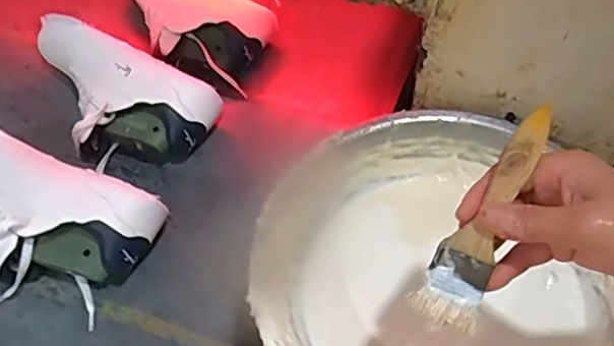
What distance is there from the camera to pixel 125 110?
688mm

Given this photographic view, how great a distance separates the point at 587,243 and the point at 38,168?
0.53m

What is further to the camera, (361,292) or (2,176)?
(2,176)

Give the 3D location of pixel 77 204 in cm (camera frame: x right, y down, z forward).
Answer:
(-22.8, 3.1, 58.4)

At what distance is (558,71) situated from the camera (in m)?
0.51

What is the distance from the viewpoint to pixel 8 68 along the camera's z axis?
2.714ft

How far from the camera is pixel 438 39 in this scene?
21.22 inches

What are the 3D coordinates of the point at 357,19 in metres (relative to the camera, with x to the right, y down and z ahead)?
(0.069, -0.207, 0.772)

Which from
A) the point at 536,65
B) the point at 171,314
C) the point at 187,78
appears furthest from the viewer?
the point at 187,78

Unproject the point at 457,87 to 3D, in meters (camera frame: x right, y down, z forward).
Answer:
(0.153, -0.087, 0.571)

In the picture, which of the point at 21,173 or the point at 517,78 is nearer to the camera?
the point at 517,78

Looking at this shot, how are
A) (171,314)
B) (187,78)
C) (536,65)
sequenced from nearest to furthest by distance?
(536,65), (171,314), (187,78)

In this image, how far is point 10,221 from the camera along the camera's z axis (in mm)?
583

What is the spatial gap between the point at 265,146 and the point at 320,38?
187 millimetres

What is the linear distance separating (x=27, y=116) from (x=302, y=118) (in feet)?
1.20

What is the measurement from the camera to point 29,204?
1.928 ft

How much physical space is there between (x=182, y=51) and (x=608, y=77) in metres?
0.53

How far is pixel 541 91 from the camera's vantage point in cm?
53.8

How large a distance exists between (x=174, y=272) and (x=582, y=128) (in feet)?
1.46

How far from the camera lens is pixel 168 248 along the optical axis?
63.8 cm

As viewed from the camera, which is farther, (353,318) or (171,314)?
(171,314)

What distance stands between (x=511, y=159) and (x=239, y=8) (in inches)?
20.97

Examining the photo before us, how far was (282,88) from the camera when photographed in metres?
0.77
